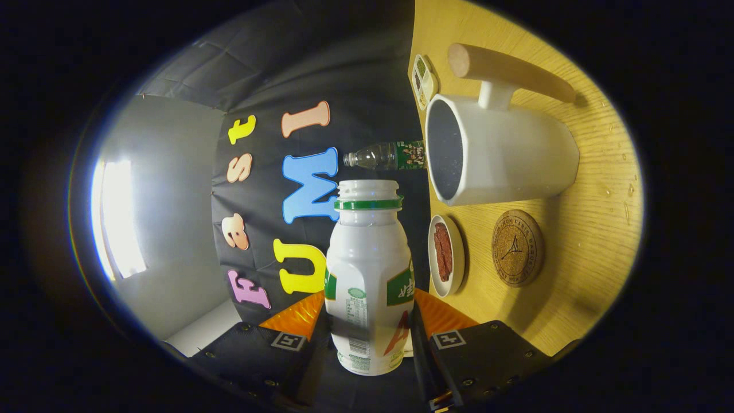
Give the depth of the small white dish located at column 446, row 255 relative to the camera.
33.8 centimeters
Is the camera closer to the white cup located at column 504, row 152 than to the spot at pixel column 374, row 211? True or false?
True
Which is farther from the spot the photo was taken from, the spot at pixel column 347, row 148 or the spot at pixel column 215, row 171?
The spot at pixel column 215, row 171
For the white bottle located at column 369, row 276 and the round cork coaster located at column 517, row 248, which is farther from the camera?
The round cork coaster
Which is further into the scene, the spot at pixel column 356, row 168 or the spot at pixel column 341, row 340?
The spot at pixel column 356, row 168
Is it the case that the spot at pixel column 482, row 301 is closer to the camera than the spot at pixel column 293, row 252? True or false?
True
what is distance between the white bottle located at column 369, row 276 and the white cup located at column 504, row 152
9.4 centimeters
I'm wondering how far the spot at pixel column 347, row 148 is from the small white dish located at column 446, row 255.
64.6 centimeters
